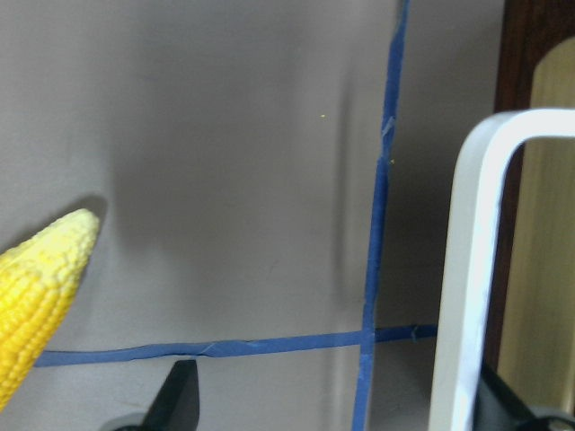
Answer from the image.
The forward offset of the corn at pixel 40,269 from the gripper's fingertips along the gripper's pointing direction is 0.03 m.
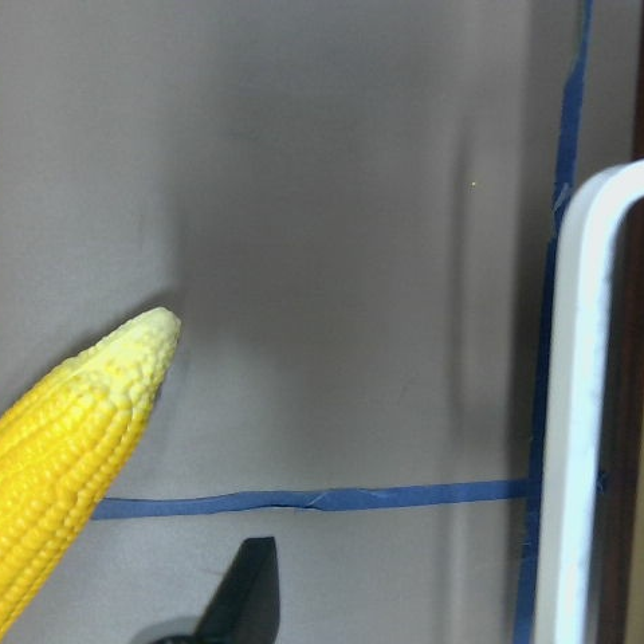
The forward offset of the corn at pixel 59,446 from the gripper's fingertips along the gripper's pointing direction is 0.05 m.
